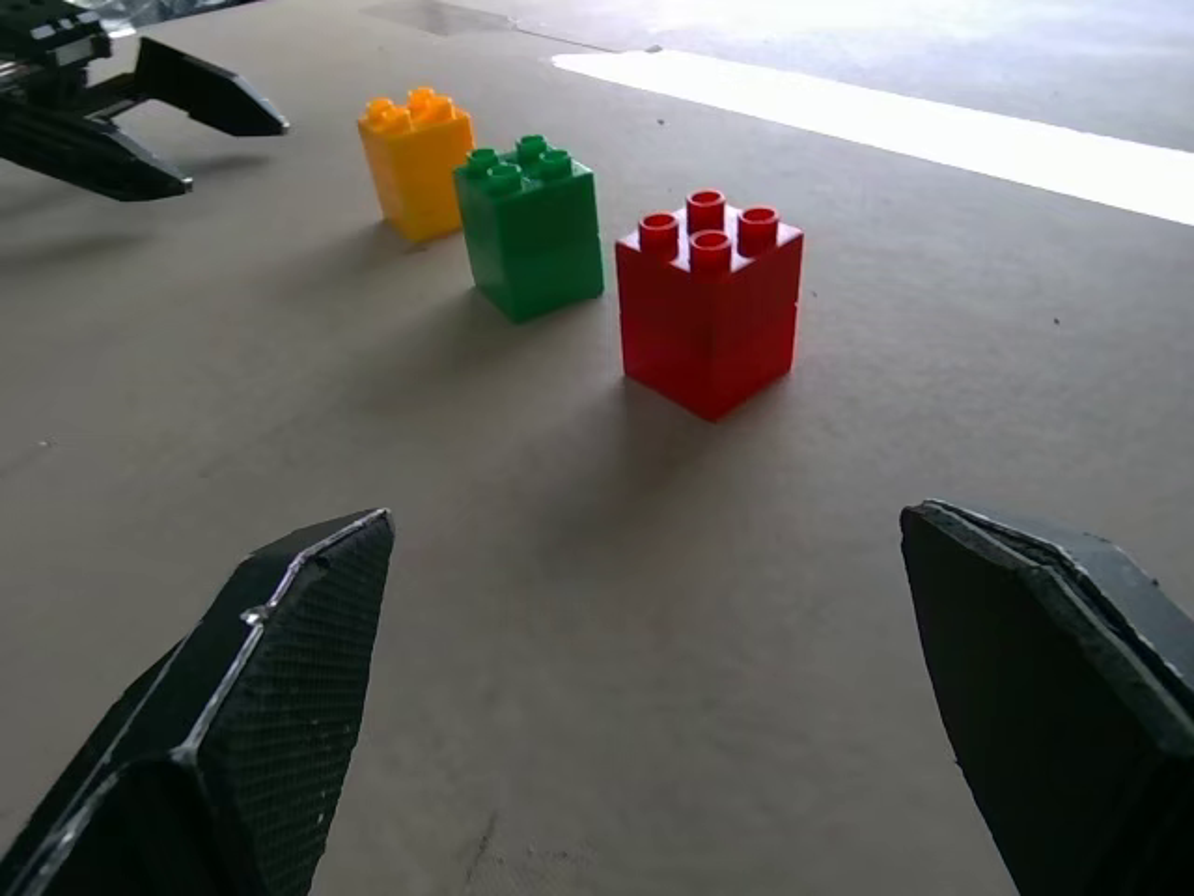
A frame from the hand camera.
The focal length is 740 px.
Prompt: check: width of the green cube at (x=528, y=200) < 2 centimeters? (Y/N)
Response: N

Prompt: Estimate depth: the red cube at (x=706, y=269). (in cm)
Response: Looks like 16 centimeters.

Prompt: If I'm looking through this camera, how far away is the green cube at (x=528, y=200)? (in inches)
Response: 8 inches, roughly.

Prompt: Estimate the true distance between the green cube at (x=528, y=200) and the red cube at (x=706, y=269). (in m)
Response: roughly 0.07 meters

